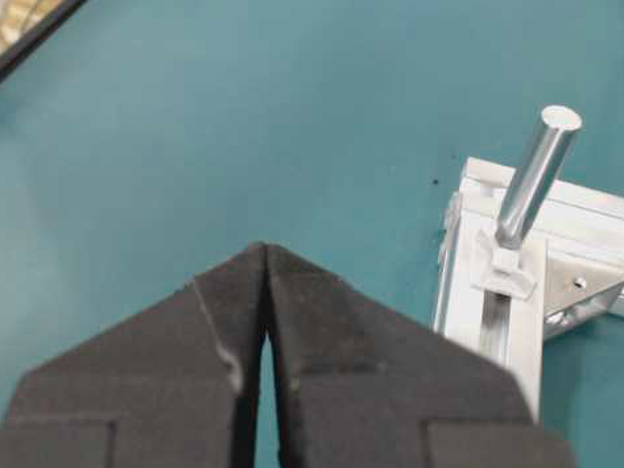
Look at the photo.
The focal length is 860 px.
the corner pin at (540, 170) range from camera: 0.244 m
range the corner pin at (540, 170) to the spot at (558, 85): 0.170 m
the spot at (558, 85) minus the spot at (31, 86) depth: 0.057 m
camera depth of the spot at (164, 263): 0.293 m
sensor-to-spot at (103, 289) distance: 0.281 m
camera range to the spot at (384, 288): 0.301 m
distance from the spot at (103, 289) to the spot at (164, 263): 0.023 m
